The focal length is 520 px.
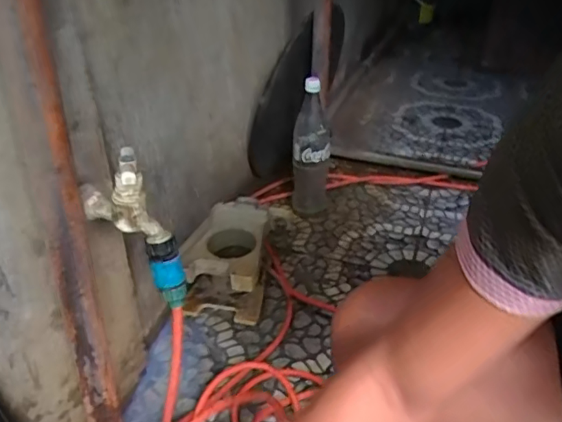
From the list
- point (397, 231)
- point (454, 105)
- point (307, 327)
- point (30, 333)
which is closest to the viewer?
point (30, 333)

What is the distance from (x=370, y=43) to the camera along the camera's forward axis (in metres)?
2.278

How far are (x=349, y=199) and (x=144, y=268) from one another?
0.589 metres

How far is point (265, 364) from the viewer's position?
849mm

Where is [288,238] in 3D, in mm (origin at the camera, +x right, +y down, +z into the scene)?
(17, 62, 1161)

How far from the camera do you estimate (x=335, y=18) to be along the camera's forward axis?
119.3 cm

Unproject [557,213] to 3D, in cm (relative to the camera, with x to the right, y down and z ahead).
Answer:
(14.2, 0.1, 26.6)

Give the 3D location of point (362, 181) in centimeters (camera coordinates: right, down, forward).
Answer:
(21.6, -7.8, 136.9)

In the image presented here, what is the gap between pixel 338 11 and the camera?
3.946ft

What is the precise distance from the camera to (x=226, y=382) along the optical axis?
0.818 metres

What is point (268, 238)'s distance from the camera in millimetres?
1114

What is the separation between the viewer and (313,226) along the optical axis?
1184mm

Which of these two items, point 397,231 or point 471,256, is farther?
point 397,231

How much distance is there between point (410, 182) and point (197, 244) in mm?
627

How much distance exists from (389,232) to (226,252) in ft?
1.281

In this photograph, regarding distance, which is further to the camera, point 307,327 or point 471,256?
point 307,327

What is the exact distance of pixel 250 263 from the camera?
36.40 inches

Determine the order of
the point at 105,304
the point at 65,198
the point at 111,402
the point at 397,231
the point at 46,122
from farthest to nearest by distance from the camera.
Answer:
the point at 397,231 → the point at 105,304 → the point at 111,402 → the point at 65,198 → the point at 46,122

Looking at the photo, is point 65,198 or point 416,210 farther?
point 416,210

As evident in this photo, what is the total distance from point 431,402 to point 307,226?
818mm

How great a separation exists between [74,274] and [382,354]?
0.323 meters

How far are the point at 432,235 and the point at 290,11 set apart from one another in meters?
0.623

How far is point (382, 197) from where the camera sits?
1.305 metres
